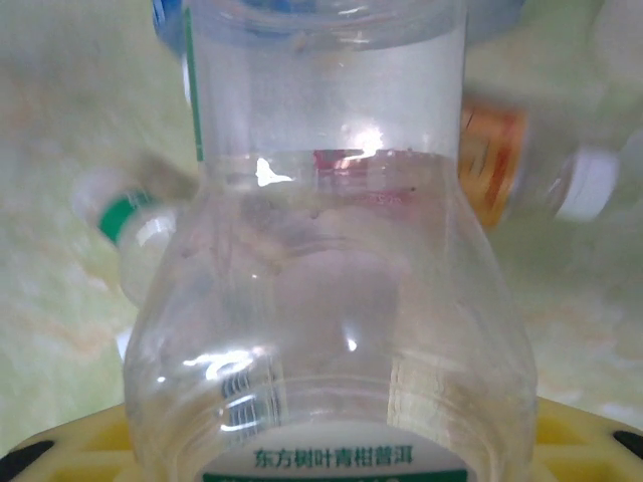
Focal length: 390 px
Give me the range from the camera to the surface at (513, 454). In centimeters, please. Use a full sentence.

The surface at (513, 454) is at a depth of 6.0 centimeters.

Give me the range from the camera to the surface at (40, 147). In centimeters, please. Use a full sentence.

The surface at (40, 147) is at a depth of 30.7 centimeters.

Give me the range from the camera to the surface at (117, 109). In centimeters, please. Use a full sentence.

The surface at (117, 109) is at a depth of 29.2 centimeters.

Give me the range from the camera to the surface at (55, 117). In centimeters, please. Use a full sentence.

The surface at (55, 117) is at a depth of 30.7 centimeters.

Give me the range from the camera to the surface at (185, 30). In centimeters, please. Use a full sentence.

The surface at (185, 30) is at a depth of 22.8 centimeters.

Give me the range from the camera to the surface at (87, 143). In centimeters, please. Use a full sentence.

The surface at (87, 143) is at a depth of 29.5 centimeters.

